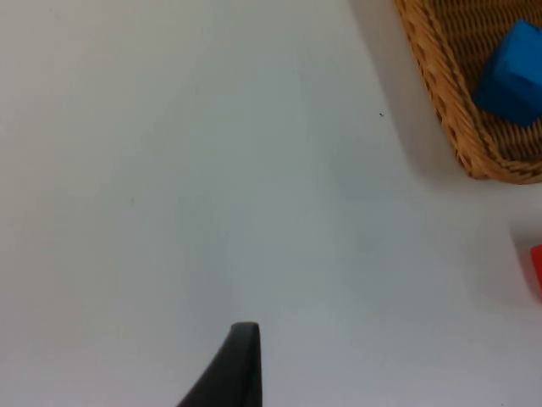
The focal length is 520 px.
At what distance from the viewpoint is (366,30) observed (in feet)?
1.515

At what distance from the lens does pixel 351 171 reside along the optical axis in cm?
41.5

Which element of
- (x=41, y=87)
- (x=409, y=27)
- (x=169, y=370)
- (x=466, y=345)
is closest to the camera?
(x=169, y=370)

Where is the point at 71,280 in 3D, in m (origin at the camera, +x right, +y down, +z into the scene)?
(-0.142, 0.047, 0.366)

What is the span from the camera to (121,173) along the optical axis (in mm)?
395

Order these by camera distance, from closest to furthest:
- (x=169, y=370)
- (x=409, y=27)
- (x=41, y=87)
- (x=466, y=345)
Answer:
(x=169, y=370) < (x=466, y=345) < (x=41, y=87) < (x=409, y=27)

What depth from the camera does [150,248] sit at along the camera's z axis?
0.379 m

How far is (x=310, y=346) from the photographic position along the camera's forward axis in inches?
14.45

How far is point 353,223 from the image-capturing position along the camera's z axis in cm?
40.1

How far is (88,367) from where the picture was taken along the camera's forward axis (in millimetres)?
348

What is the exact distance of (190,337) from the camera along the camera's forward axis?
1.184ft

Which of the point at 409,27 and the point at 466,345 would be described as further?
the point at 409,27

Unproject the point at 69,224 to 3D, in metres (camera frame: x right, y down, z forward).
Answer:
(-0.148, 0.008, 0.378)

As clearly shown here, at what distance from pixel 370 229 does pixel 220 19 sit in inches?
8.73

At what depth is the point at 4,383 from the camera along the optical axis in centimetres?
34.0

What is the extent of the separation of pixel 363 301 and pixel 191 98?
21.0 centimetres

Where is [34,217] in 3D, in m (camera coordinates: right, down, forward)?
(-0.173, 0.003, 0.377)

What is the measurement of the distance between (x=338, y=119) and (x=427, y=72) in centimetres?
8.2

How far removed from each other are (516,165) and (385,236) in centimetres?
10.3

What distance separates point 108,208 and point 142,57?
0.133 m

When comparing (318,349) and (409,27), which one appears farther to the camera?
(409,27)

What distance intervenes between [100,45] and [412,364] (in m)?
0.348

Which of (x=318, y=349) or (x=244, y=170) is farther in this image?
(x=244, y=170)
